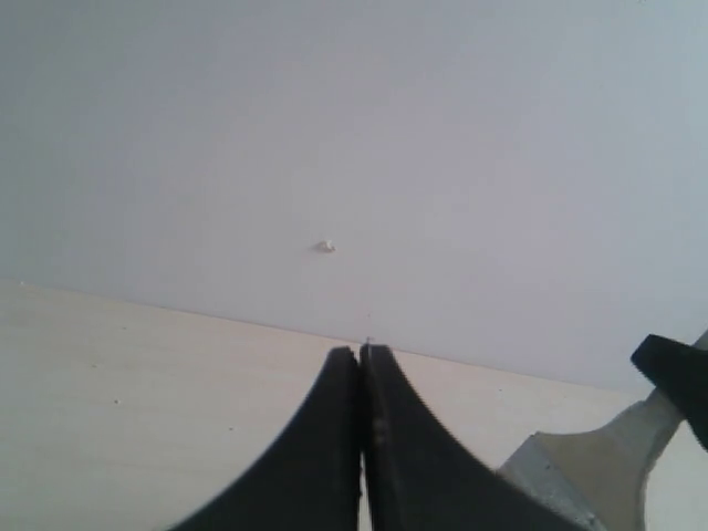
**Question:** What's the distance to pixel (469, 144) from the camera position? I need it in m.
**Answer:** 0.70 meters

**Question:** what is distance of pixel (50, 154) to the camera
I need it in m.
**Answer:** 0.62 meters

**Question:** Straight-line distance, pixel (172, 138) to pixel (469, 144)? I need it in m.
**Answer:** 0.37 meters

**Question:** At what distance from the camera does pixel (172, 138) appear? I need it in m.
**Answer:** 0.64 meters

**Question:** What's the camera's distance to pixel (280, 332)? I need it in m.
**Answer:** 0.73 meters

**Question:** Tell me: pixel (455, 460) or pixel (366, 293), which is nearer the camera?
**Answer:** pixel (455, 460)

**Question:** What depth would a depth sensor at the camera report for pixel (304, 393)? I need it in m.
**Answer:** 0.60 meters

